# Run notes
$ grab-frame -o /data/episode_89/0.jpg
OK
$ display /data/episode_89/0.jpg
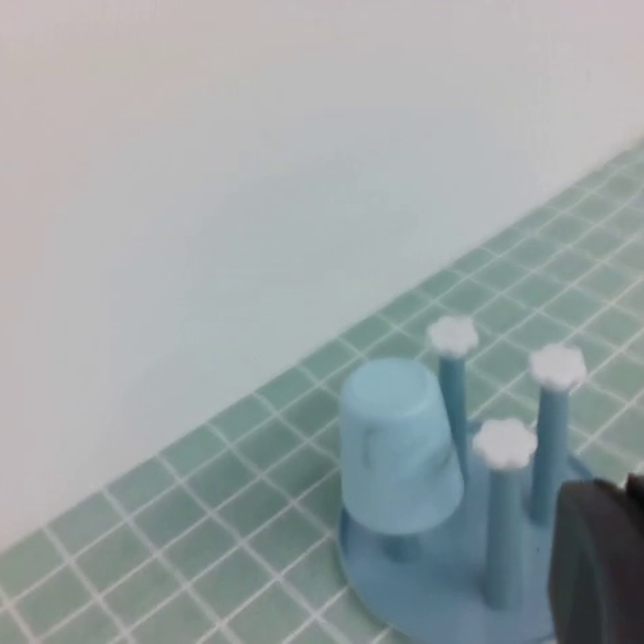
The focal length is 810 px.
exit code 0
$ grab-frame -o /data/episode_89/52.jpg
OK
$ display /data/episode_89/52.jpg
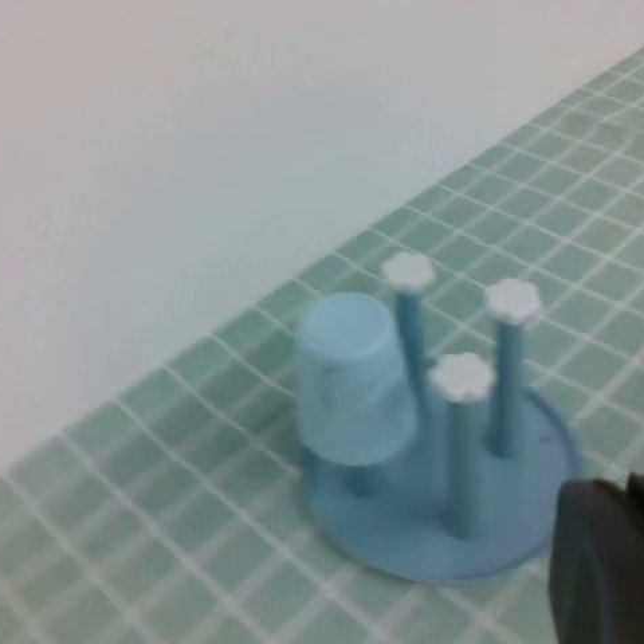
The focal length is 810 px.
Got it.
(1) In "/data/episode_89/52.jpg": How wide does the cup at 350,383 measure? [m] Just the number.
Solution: 0.064
